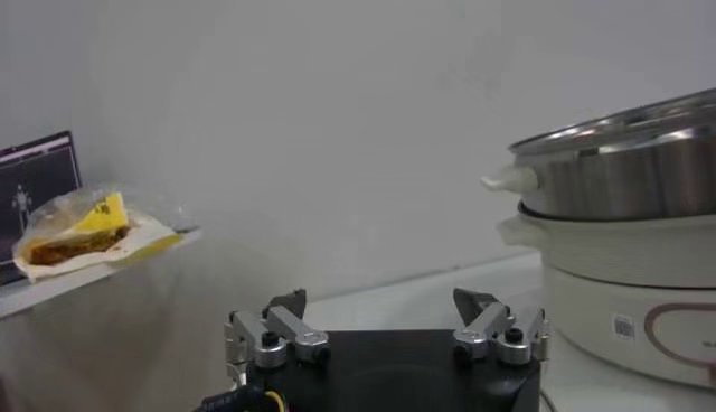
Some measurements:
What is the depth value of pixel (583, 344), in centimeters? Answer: The depth is 35.9 cm.
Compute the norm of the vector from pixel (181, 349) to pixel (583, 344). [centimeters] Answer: About 81.4 cm, straight-line.
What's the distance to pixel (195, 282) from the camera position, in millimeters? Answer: It's 806 mm away.
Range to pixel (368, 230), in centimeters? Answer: Close to 73.5 cm.
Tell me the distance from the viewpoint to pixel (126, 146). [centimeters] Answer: Roughly 77.5 cm.
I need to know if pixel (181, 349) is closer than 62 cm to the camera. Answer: No
